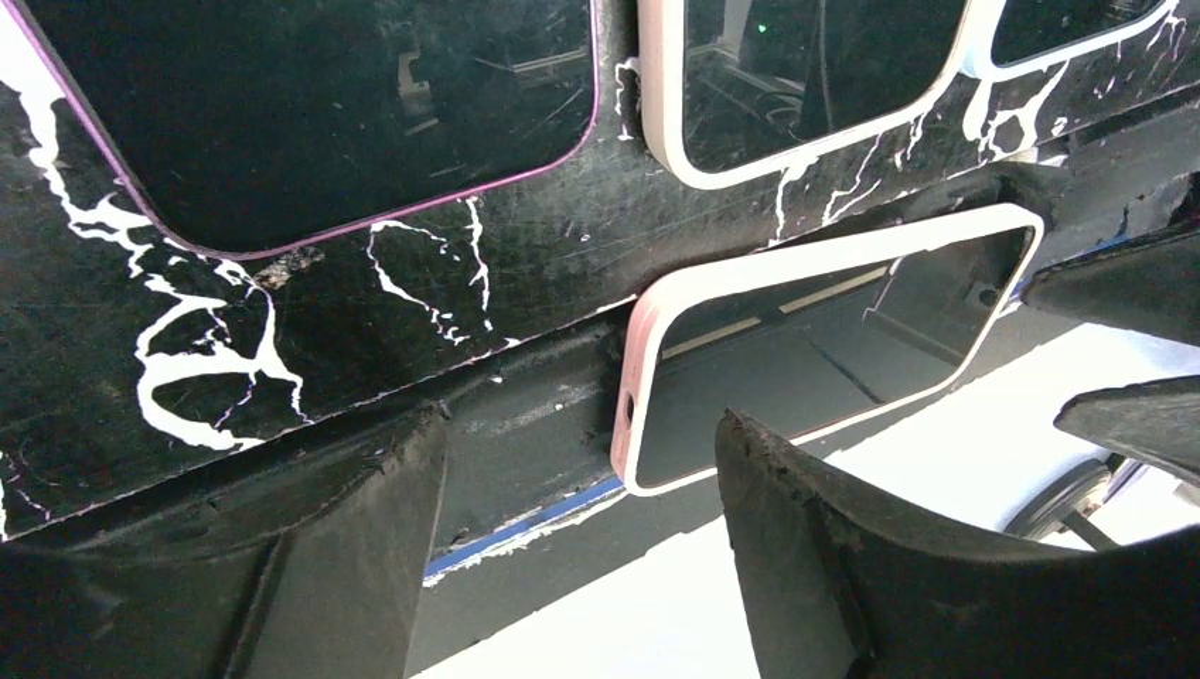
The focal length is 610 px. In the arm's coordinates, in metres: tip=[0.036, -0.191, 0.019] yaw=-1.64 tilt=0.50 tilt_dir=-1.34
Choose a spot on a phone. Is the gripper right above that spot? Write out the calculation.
Phone: at (810, 333)
Spot straight below the gripper: (555, 383)
Offset right in the image: about 0.074 m
Offset up in the image: about -0.002 m
Image right, in the arm's axes = (cos(yaw), sin(yaw)) = (cos(-1.64), sin(-1.64)) = (-0.069, -0.998)
Image up, in the arm's axes = (-sin(yaw), cos(yaw)) = (0.998, -0.069)
Move = offset right * image right + offset up * image up = 0.074 * (-0.069, -0.998) + (-0.002) * (0.998, -0.069) = (-0.007, -0.074) m
Goal = tip + move = (0.036, -0.191) + (-0.007, -0.074) = (0.029, -0.265) m
Length of the move = sqrt((-0.007)^2 + (-0.074)^2) = 0.074 m
Lined up (within 0.02 m)? 0.074 >= 0.02, so no
